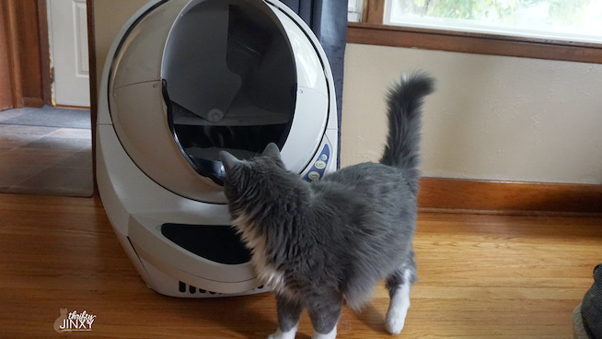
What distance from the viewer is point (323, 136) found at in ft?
3.48

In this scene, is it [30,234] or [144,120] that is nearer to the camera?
[144,120]

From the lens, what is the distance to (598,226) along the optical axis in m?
1.75

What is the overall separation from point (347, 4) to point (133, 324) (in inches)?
48.8

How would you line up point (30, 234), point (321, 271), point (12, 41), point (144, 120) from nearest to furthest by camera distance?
point (321, 271) < point (144, 120) < point (30, 234) < point (12, 41)

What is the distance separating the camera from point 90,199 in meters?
1.70

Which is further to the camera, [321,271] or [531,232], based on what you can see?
[531,232]

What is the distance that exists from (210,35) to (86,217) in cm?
83

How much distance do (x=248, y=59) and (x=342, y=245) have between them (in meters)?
0.73

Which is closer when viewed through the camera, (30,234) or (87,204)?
(30,234)

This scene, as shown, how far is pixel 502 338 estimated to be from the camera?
3.28 ft

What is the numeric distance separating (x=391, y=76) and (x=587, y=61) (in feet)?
2.79

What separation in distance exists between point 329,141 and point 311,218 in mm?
341

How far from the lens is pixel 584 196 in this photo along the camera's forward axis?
1852 mm

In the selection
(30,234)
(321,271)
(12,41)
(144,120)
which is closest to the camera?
(321,271)

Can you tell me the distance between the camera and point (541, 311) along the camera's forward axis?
112 centimetres

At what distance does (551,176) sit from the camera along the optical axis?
1.84 metres

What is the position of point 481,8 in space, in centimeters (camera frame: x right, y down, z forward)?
(78, -69, 174)

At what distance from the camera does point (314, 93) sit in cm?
102

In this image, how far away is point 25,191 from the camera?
1693mm

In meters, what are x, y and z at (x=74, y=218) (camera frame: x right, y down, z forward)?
(-0.83, 0.18, 1.50)

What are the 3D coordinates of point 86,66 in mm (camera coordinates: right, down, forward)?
(-1686, -806, 3211)

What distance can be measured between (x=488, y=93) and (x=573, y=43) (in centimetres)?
40
